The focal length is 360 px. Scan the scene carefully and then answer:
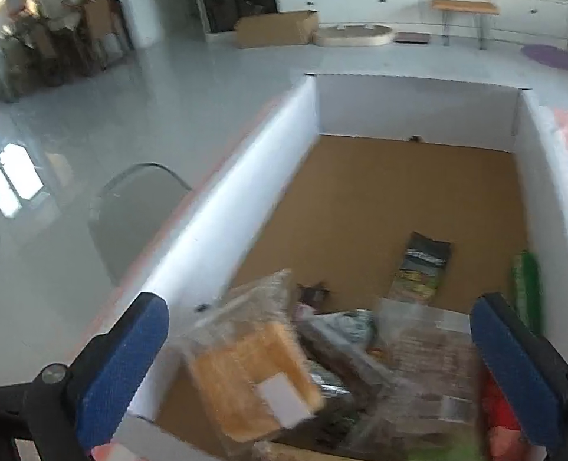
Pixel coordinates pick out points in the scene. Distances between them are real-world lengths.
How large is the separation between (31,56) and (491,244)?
4857 millimetres

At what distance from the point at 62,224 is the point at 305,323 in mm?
1733

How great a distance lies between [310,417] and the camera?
205mm

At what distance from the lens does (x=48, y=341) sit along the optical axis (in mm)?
1113

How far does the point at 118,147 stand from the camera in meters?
1.97

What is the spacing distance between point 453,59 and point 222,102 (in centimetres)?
149.3

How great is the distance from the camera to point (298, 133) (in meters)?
0.45

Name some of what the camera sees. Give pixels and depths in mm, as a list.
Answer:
- white box [248, 170]: 352 mm

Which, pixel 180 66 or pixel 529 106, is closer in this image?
pixel 529 106

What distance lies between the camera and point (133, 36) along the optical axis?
11.303 ft

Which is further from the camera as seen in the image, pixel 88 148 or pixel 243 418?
pixel 88 148

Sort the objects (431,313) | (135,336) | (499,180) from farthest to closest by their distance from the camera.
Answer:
(499,180) → (431,313) → (135,336)

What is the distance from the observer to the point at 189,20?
3732 mm

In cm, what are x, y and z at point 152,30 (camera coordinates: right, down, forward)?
(-159.2, -226.6, 357.1)

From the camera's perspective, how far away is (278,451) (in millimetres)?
207

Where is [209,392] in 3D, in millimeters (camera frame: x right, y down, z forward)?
(-50, 107, 221)

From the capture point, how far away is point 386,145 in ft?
1.50

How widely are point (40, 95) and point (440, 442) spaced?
4.55 metres
